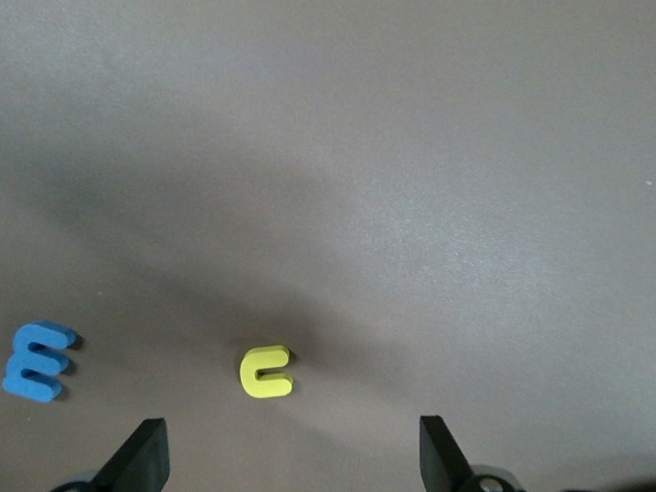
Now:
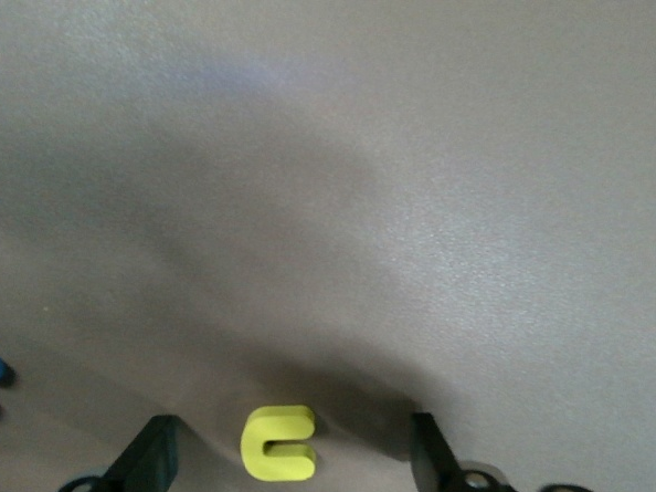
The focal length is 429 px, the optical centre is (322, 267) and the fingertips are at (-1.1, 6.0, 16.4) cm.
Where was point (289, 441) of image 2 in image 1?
[273, 369]
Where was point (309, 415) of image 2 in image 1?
[285, 351]
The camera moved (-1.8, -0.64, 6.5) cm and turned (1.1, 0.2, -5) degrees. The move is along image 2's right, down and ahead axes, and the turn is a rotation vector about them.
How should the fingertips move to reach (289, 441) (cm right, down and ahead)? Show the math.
Same point in image 1: (273, 369)
Lens distortion: small
Corrected for the turn = (273, 369) rotated by (-1.1, -0.2, 5) degrees = (262, 373)
Shift in y = 373 − 441 = -68 px
Pixels from centre = 373 − 267 = 106 px
Depth = (focal length × move down − pixels from centre × move ahead) / shift = (429 × (-0.64) − 106 × 6.5) / (-68) = (-274.56 − 689) / (-68) = -963.56 / (-68) = 14.2 cm
Right of the camera = (x − centre x) × depth / focal length = (289 − 322) × 14.2 / 429 = -1.1 cm
Down from the camera = (y − centre y) × depth / focal length = (441 − 267) × 14.2 / 429 = 5.8 cm
Offset = (right, down, depth) − fingertips = (-1.1, 5.8, 14.2) − (-1.1, 6.0, 16.4) = (0.0, -0.2, -2.2) cm
Between the fingers? yes
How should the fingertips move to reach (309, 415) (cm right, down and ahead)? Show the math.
Same point in image 1: (285, 351)
Lens distortion: small
Corrected for the turn = (285, 351) rotated by (-1.1, -0.2, 5) degrees = (276, 356)
Shift in y = 356 − 415 = -59 px
Pixels from centre = 356 − 267 = 89 px
Depth = (focal length × move down − pixels from centre × move ahead) / shift = (429 × (-0.64) − 89 × 6.5) / (-59) = (-274.56 − 578.5) / (-59) = -853.06 / (-59) = 14.5 cm
Right of the camera = (x − centre x) × depth / focal length = (309 − 322) × 14.5 / 429 = -0.4 cm
Down from the camera = (y − centre y) × depth / focal length = (415 − 267) × 14.5 / 429 = 5.0 cm
Offset = (right, down, depth) − fingertips = (-0.4, 5.0, 14.5) − (-1.1, 6.0, 16.4) = (0.7, -1.0, -1.9) cm
Between the fingers? maybe
